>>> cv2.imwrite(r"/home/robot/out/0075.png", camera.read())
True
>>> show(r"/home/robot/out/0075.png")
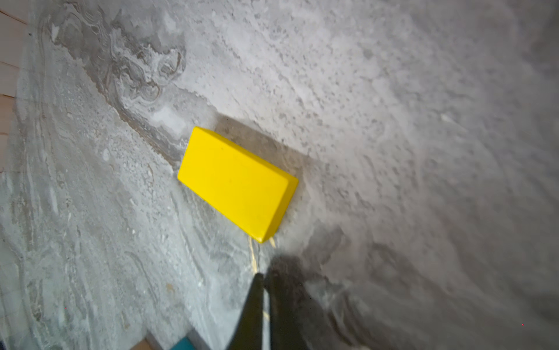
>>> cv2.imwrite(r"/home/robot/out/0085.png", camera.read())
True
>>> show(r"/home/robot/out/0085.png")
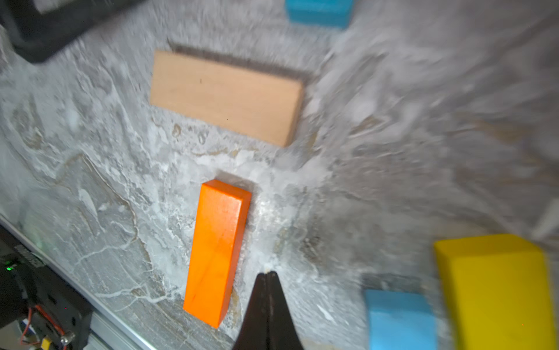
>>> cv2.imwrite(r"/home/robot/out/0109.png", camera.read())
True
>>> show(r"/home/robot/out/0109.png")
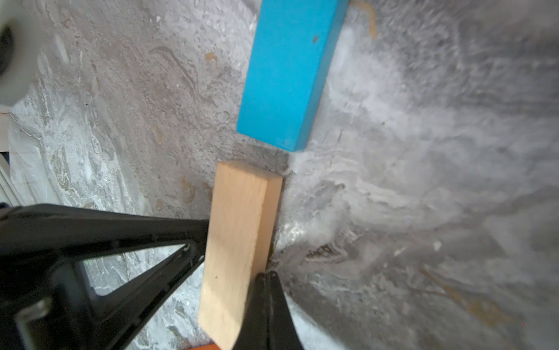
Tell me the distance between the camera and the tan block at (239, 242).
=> It's roughly 3.5 inches from the lens.
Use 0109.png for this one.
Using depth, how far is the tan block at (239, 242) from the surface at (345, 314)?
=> approx 2.2 inches
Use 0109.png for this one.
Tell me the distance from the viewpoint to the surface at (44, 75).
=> Its depth is about 8.3 inches.
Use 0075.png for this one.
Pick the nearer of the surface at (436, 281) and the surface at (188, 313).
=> Closer: the surface at (436, 281)
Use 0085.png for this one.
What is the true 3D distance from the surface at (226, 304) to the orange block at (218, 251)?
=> Somewhere around 1.6 inches.
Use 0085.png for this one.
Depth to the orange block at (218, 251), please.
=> Depth: 4.7 inches.
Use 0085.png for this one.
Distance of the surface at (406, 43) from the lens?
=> Somewhere near 3.5 inches.
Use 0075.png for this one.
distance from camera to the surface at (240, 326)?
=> 2.5 inches.
